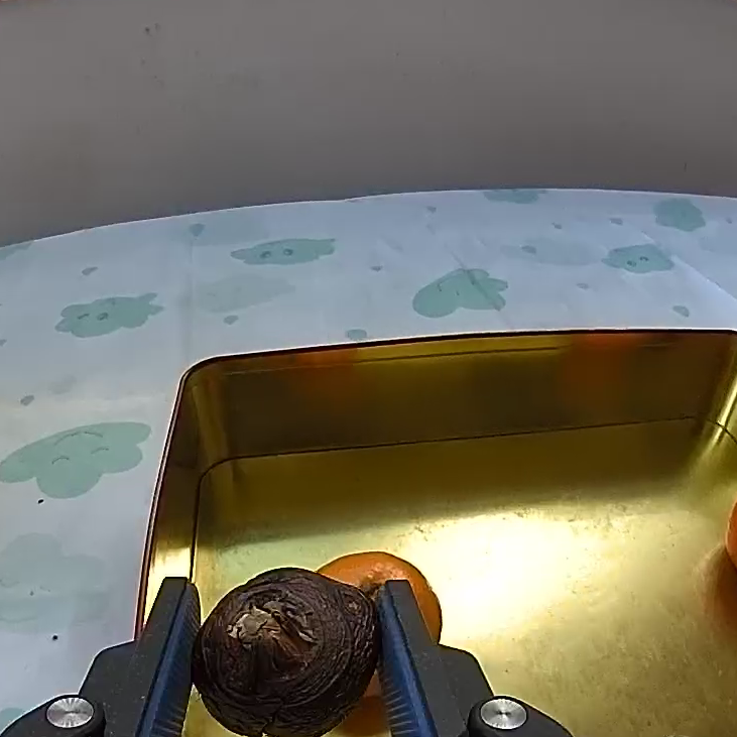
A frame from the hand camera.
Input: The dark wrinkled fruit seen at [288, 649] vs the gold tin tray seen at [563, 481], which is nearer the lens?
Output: The dark wrinkled fruit
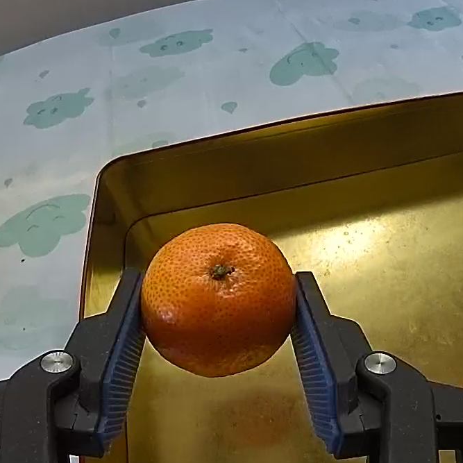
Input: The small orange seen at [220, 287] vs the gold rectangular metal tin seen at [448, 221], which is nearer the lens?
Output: The small orange
